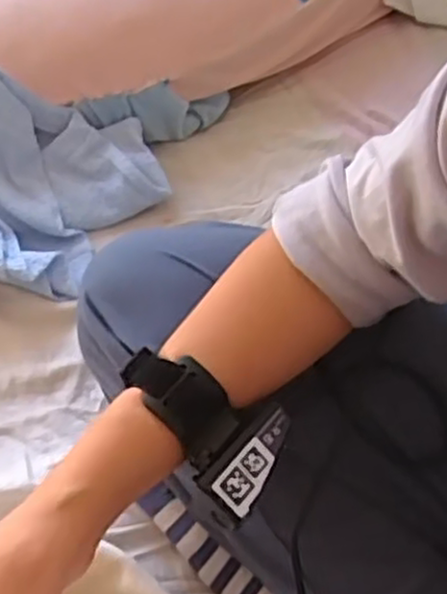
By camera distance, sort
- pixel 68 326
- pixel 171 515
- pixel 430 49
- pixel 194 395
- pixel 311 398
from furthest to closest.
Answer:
pixel 430 49
pixel 68 326
pixel 171 515
pixel 311 398
pixel 194 395

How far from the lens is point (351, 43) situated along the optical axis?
0.819 meters

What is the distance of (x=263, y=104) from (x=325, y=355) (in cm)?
39.8

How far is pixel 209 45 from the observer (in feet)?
2.341

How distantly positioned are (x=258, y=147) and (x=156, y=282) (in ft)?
0.995

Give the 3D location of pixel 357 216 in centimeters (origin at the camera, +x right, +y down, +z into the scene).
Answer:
(7.5, -4.6, 40.4)

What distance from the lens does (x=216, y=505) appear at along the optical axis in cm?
39.5

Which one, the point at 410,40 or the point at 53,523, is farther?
the point at 410,40

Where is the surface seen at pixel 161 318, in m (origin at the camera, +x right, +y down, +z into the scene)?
(-0.039, 0.012, 0.464)

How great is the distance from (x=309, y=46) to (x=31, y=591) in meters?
0.612

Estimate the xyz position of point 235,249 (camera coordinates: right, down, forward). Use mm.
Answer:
(9, -34, 512)

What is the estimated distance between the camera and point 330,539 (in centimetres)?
46.1

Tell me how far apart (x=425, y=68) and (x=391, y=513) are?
0.535m

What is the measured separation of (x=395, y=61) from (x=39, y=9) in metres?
0.394

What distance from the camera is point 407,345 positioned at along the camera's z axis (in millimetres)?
464

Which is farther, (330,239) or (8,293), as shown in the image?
(8,293)

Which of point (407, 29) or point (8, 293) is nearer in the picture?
point (8, 293)

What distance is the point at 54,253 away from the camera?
25.33 inches

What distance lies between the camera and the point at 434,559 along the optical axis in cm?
46.9

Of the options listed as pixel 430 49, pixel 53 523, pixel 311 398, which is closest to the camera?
pixel 53 523

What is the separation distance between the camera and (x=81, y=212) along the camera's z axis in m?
0.689

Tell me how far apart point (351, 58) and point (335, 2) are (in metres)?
0.073

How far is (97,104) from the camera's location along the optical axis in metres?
0.697
